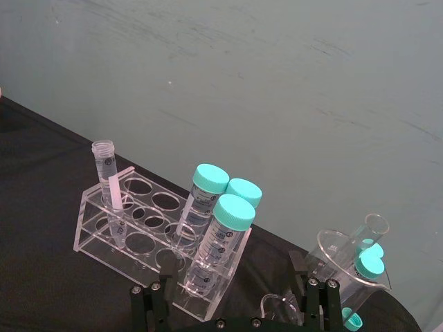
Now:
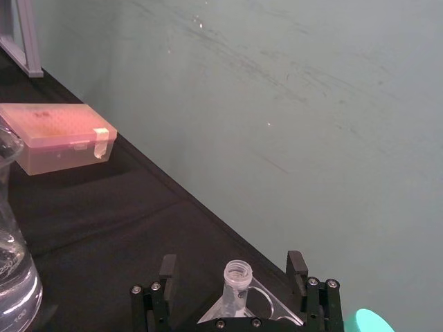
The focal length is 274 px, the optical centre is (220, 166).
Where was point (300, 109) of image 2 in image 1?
[193, 64]
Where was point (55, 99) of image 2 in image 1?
out of view
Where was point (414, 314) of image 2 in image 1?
[310, 220]
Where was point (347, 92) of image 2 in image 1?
[229, 42]
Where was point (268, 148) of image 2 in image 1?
[173, 105]
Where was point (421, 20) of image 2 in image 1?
out of view
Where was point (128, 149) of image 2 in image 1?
[20, 110]
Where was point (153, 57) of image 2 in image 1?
[40, 30]
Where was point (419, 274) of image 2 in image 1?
[308, 187]
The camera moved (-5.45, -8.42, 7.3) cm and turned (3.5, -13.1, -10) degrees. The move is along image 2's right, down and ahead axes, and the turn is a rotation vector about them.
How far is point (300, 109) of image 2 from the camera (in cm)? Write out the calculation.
Same point in image 1: (193, 64)
Lens distortion: small
Without the rotation = (193, 64) rotated by (-3.5, 13.1, 10) degrees = (272, 84)
Parallax in x = 272 - 300 = -28 px
Pixels from centre = 272 - 220 = 52 px
Depth = (focal length * move right - pixels from centre * move ahead) / parallax = (274 * (-5.45) - 52 * 7.3) / (-28) = (-1493.3 - 379.6) / (-28) = -1872.9 / (-28) = 66.9 cm
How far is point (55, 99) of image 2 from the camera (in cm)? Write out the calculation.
Same point in image 1: out of view, so can't triangulate
Depth by eye ~ 49.5 cm
